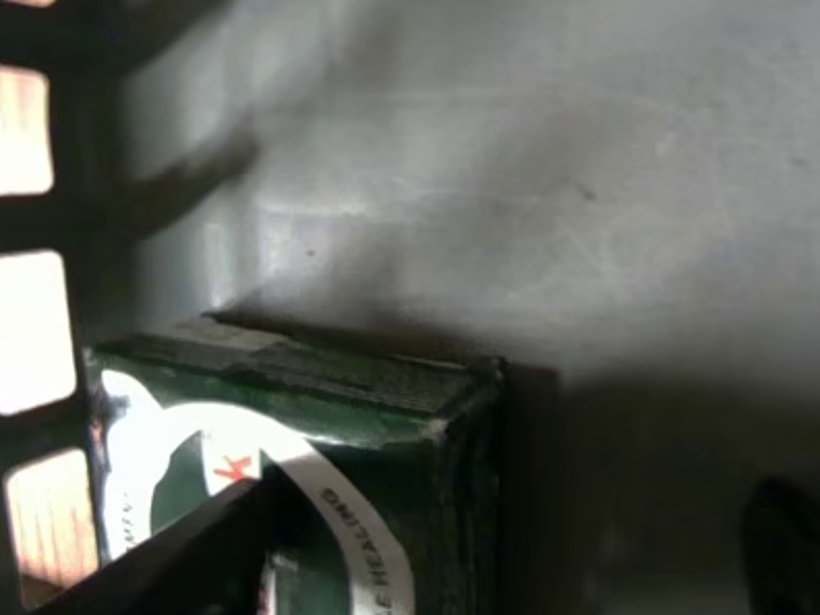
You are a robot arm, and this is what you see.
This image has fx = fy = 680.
### Right or left: which way to slide the gripper toward the green packet?
Left

### How far back from the lens is the green packet? Give it in centimetres. Roughly is fine. Write numbers in words.
Ten centimetres

### Before grasping, in my camera's picture, do I need to go up or down to point straight at the green packet?
Up

